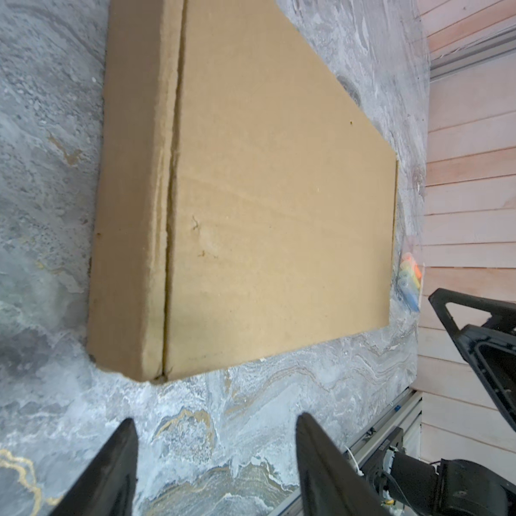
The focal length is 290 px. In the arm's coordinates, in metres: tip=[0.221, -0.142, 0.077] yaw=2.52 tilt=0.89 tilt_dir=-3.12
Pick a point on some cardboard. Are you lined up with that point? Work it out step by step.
Cardboard: at (240, 267)
Going straight down, the gripper lands at: (115, 379)
Error right in the image ≈ 0.032 m
Error up in the image ≈ 0.051 m
Image right, in the arm's axes = (cos(yaw), sin(yaw)) = (cos(2.52), sin(2.52)) = (-0.813, 0.582)
Image up, in the arm's axes = (-sin(yaw), cos(yaw)) = (-0.582, -0.813)
Move = error right * image right + error up * image up = 0.032 * (-0.813, 0.582) + 0.051 * (-0.582, -0.813) = (-0.056, -0.023) m
Target = tip + move = (0.221, -0.142) + (-0.056, -0.023) = (0.165, -0.165) m
Distance to move = sqrt((-0.056)^2 + (-0.023)^2) = 0.061 m
Lined up (within 0.02 m)? 0.061 >= 0.02, so no
